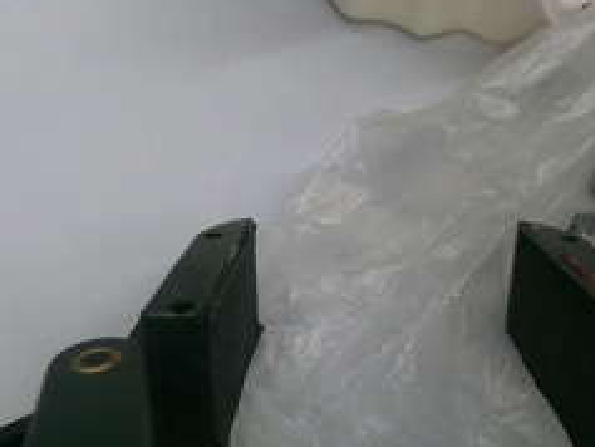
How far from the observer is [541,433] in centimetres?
8.0

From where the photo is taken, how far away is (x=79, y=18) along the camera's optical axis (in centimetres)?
16.1

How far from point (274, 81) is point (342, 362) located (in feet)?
0.278

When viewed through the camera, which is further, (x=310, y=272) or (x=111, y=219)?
(x=111, y=219)

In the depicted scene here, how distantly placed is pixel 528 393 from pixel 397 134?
2.34 inches

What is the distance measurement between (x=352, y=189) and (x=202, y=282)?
1.79 inches

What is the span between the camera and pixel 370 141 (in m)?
0.118

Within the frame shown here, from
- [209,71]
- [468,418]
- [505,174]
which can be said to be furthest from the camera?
[209,71]

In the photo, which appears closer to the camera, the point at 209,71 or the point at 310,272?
the point at 310,272

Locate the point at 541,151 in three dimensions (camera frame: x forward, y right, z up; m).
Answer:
(0.109, 0.050, 0.015)

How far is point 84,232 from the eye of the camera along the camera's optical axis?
0.121m

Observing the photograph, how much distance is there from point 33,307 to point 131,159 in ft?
0.133

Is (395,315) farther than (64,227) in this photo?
No

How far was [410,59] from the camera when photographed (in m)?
0.151

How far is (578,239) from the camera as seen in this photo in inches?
3.26

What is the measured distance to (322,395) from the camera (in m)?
0.086

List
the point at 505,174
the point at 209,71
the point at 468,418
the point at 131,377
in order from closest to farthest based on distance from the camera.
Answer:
the point at 131,377 < the point at 468,418 < the point at 505,174 < the point at 209,71

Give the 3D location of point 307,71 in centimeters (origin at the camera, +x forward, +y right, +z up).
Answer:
(14.9, 0.3, 4.1)

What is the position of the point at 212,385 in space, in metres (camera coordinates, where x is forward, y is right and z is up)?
(0.068, -0.010, -0.020)

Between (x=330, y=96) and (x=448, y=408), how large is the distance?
0.087 m

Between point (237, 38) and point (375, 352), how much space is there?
4.07 inches

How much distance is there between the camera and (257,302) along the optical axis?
0.314 ft

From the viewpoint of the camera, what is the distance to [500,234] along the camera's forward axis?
0.099m
